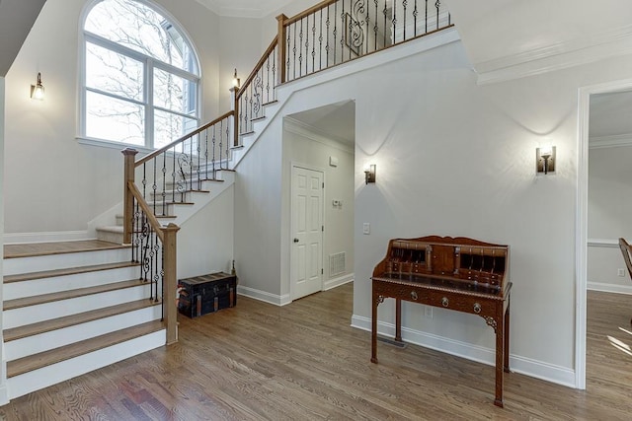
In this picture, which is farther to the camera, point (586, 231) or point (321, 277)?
point (321, 277)

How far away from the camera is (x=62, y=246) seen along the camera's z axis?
3615 millimetres

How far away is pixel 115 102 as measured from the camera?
473 cm

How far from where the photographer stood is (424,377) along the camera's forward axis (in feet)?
8.47

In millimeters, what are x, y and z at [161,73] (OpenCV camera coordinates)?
(-2752, -2445, 5367)

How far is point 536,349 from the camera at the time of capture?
2.61 meters

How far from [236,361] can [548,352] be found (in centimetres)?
274

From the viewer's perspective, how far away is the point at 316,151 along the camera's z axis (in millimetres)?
5109

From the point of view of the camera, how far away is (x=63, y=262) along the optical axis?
3.25m

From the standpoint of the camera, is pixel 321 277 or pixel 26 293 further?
pixel 321 277

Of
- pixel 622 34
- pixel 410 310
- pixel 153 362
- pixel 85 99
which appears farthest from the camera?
pixel 85 99

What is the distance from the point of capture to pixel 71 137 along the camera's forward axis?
4.28 metres

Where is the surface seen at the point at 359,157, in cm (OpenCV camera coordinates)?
(53, -64, 363)

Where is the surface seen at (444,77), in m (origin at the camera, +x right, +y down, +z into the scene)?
(1.30, -1.34, 3.03)

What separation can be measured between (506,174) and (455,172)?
426mm

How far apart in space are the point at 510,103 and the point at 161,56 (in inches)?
216

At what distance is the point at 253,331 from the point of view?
349 cm

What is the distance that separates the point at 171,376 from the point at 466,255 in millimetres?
2824

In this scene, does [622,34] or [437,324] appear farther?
[437,324]

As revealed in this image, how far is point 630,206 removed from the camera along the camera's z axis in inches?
199

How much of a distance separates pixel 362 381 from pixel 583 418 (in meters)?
1.51

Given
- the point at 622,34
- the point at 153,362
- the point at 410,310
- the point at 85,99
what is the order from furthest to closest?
the point at 85,99, the point at 410,310, the point at 153,362, the point at 622,34

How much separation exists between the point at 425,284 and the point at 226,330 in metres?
2.30
